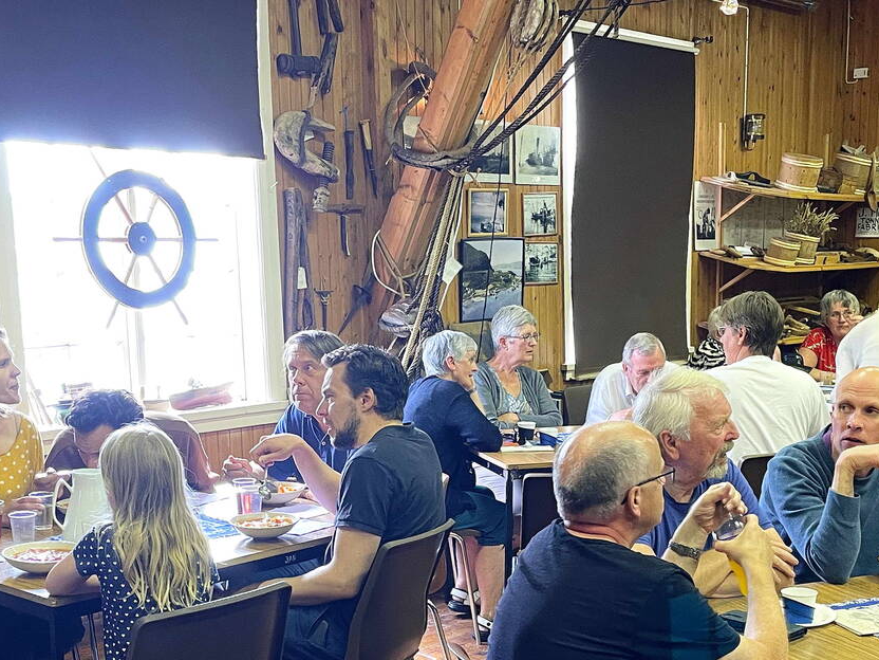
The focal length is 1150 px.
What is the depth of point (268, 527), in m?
3.37
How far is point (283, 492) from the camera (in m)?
4.00
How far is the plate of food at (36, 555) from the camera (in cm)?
316.8
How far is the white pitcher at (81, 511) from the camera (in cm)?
313.9
